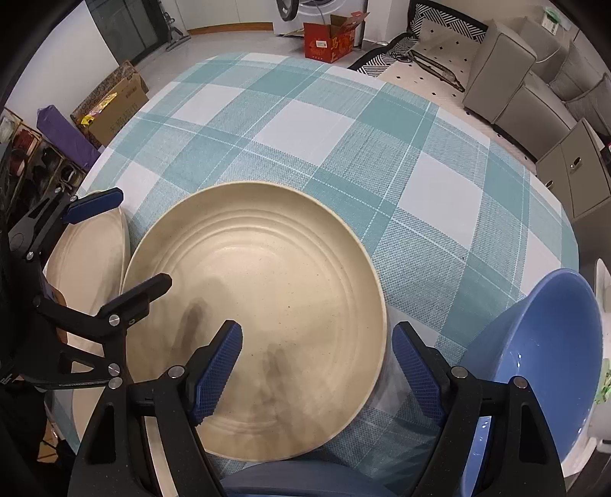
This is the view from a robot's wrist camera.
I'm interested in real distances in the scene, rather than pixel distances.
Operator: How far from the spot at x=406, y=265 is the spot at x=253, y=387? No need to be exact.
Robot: The distance of the spot at x=253, y=387 from the spot at x=406, y=265 is about 14 centimeters.
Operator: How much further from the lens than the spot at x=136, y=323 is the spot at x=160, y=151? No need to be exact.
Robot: From the camera, the spot at x=160, y=151 is more distant than the spot at x=136, y=323 by 5 centimeters.
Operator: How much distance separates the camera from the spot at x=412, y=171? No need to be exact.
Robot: The spot at x=412, y=171 sits 19 centimeters from the camera.
